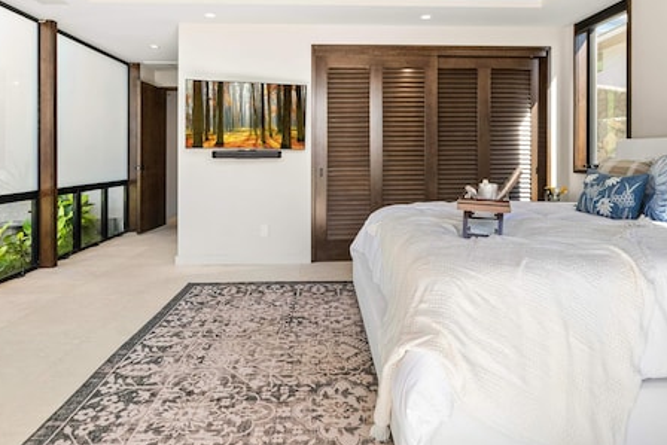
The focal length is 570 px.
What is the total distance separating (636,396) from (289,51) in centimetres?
492

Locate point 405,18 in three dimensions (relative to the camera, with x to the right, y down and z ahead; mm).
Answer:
(683, -1923, 5562)

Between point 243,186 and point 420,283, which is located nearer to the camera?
point 420,283

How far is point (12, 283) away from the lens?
16.1ft

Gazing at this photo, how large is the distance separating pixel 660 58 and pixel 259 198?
370 centimetres

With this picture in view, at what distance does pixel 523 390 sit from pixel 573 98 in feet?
15.5

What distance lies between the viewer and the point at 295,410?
93.2 inches

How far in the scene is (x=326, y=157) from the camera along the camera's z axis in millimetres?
5993

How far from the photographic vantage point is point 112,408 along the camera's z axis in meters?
2.38

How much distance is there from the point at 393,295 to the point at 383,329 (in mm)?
146

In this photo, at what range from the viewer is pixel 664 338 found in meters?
1.78

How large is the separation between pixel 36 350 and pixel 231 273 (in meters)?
2.44

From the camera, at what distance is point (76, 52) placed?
6.32 m

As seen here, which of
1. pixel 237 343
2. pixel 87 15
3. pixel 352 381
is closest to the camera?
pixel 352 381

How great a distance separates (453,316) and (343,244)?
4.28m

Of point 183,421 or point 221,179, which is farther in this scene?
point 221,179

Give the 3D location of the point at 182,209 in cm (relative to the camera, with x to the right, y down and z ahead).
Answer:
(-155, -13, 590)

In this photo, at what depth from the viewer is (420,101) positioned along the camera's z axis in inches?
236

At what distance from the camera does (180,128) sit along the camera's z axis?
19.0 ft

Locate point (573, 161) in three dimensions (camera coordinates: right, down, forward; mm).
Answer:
(2382, -599, 5732)

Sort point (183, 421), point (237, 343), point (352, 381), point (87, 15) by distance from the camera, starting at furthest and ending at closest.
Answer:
point (87, 15) > point (237, 343) > point (352, 381) > point (183, 421)

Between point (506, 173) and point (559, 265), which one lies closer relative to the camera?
point (559, 265)

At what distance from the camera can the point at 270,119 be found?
576cm
